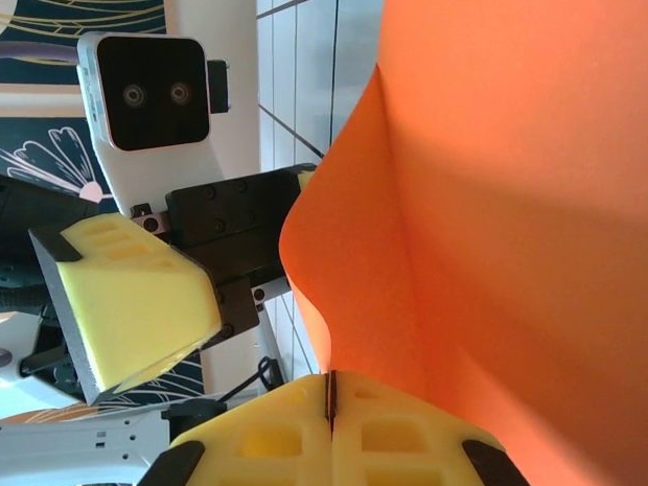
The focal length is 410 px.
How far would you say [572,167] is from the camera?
0.312ft

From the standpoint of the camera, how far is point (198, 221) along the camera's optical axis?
0.559 ft

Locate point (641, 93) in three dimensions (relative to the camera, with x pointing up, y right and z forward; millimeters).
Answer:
(29, 61, 79)

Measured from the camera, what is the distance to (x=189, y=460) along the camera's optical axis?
5.8 cm

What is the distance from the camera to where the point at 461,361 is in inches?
5.58

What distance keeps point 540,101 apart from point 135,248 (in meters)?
0.11

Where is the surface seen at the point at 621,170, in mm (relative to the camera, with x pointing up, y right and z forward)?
(15, 61, 85)

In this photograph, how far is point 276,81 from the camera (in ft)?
1.36

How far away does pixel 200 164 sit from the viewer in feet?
0.59

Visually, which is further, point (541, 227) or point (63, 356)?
point (63, 356)

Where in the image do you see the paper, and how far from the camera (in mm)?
(511, 199), 113 mm

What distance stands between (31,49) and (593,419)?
68.7 centimetres

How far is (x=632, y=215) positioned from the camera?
0.274 ft

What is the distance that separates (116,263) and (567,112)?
11.4cm

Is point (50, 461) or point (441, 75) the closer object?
point (441, 75)

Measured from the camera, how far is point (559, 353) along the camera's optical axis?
0.342 ft

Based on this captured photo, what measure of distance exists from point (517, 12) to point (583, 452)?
111mm

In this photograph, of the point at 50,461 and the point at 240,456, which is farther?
the point at 50,461
